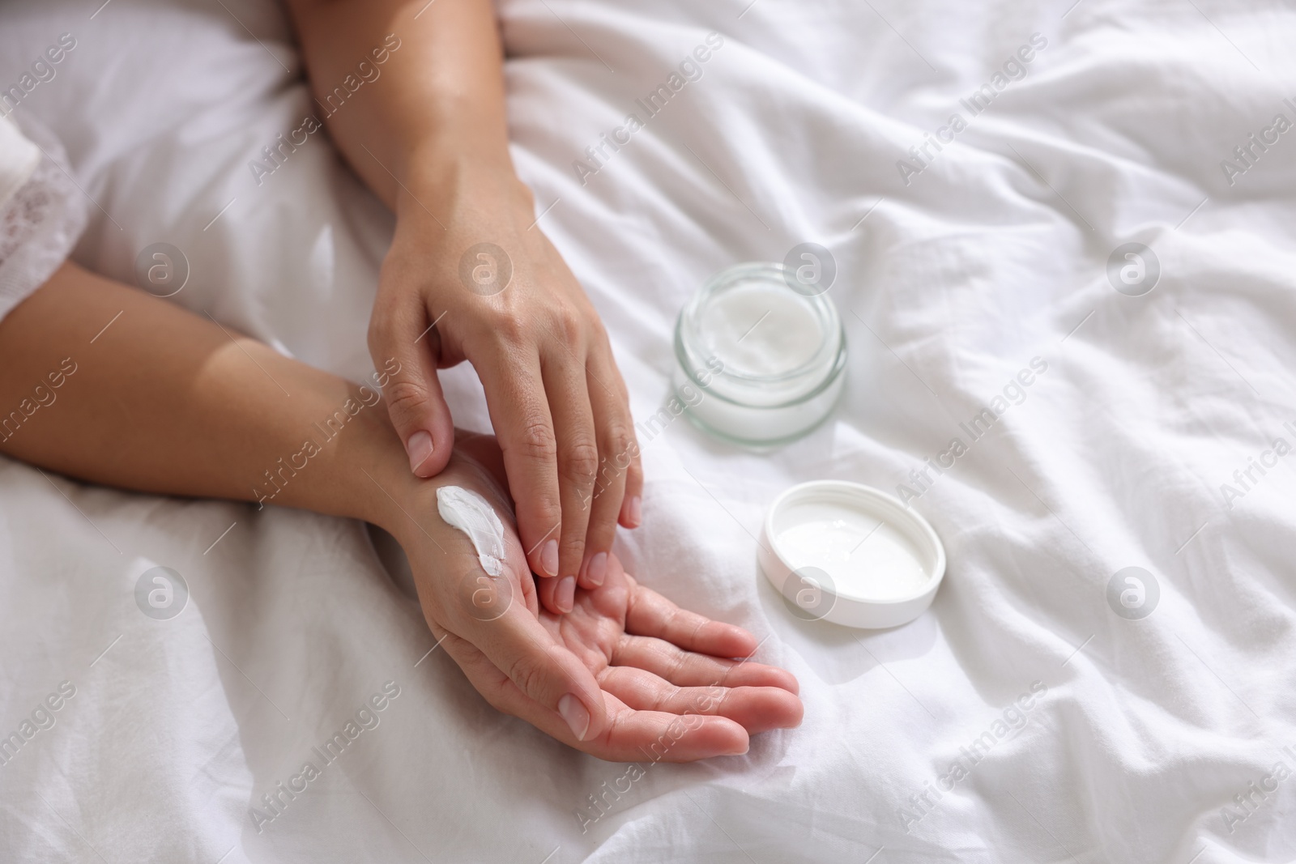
The camera's distance to the white plastic lid comes out to 0.41 m.
The glass jar at (758, 356) has a depth from the camera of 0.46 m.
Between the surface at (751, 710) and the surface at (87, 357), the object deeper in the scene is the surface at (87, 357).
Looking through the camera, the surface at (1158, 390) is about 0.42 m away.
The z-distance from the camera to the surface at (686, 91) is 0.48 m.
A straight line from the white plastic lid at (850, 555) to the surface at (751, 710) would be 0.08 m long.
